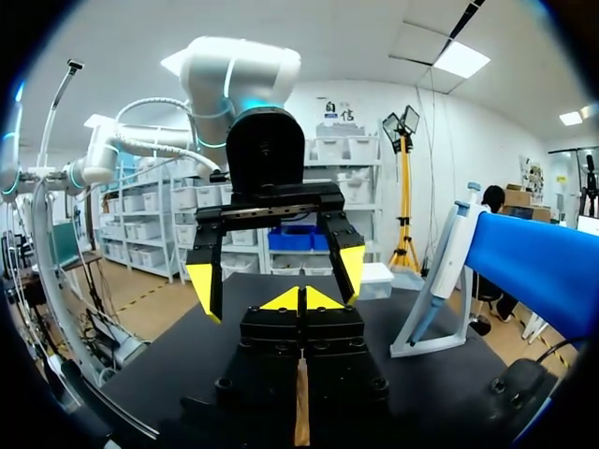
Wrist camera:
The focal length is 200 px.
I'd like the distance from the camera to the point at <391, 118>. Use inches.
65.1 inches
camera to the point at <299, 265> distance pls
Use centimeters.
213.7 centimeters
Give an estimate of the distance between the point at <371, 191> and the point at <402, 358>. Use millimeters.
2031 millimeters
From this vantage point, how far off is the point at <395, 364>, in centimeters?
24.5 centimeters
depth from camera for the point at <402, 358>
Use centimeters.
25.4 centimeters
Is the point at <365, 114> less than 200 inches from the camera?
Yes
